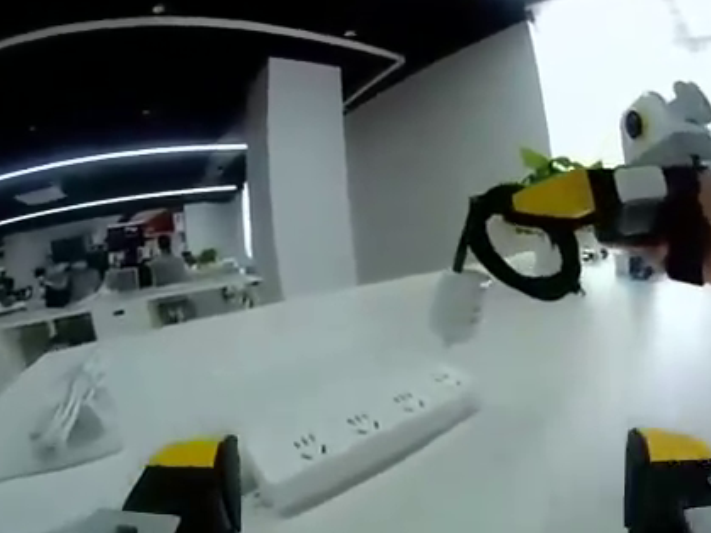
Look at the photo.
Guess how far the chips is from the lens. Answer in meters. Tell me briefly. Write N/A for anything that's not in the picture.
N/A
What's the distance to the white charger from the camera position? Answer in meters. Tell me briefly. Write N/A for anything that's not in the picture.
The camera is 0.25 meters from the white charger.
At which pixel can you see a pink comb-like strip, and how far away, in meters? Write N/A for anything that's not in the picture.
N/A
Of the point at (616,325) and the white desk at (543,523), which is a longer way from the camera? Tell me briefly. Write N/A for anything that's not in the picture.
The farther one is the point at (616,325).
For this image, is the camera closer to the point at (228,333) or not, when compared with the point at (362,248)? Yes or no?
yes
does the camera sit more than 0.1 meters from the white power strip at (357,432)
Yes or no? Write N/A for anything that's not in the picture.
yes
